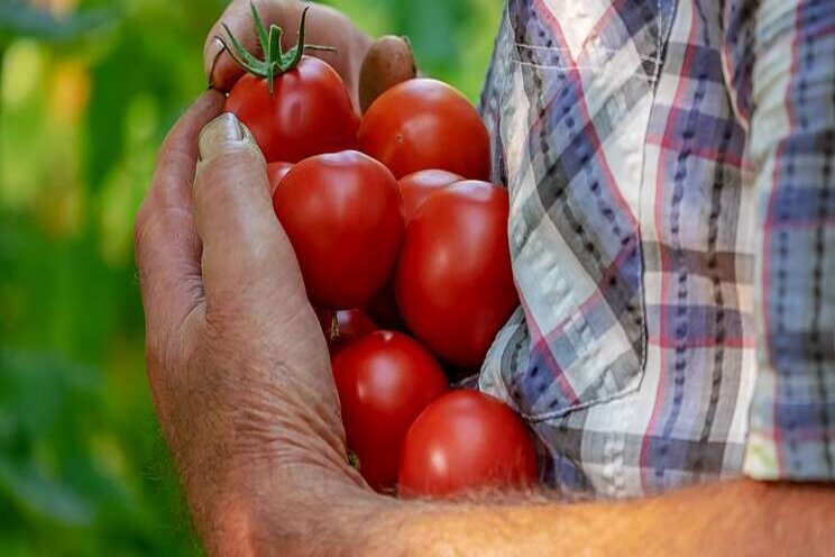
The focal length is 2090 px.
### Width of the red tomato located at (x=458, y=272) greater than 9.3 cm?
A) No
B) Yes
A)

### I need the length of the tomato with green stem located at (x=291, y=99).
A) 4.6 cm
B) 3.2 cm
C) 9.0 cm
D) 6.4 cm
D)

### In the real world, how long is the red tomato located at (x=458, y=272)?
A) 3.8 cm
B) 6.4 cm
B)

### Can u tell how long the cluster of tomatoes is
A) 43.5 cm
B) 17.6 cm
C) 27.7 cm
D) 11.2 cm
B)

